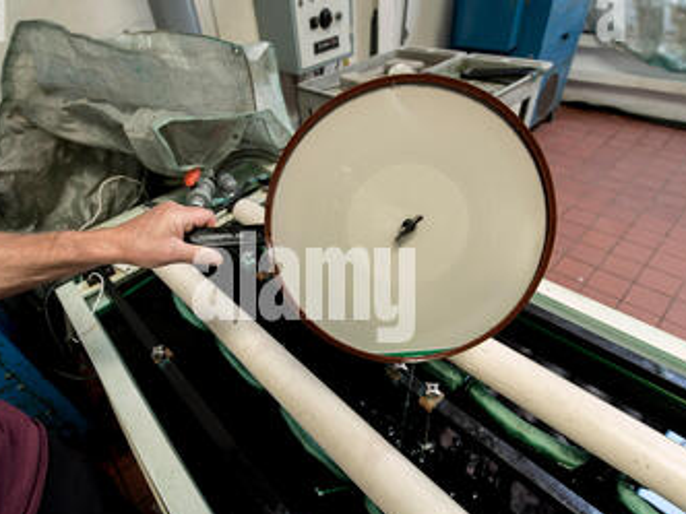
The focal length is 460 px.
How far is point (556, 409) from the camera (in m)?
0.65
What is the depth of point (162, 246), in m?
0.70
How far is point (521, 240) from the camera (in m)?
0.53
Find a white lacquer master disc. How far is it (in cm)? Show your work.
Location: (412, 217)
Edges: (302, 314), (519, 122)
Apparent span = √((519 - 302)² + (314 - 122)²) = 290 px
Real span ≈ 32.8 cm
Distance from the camera = focal length × real span / apparent span = 460 × 32.8 / 290 = 52.0 cm
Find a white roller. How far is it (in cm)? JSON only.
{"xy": [358, 446], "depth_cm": 64.2}
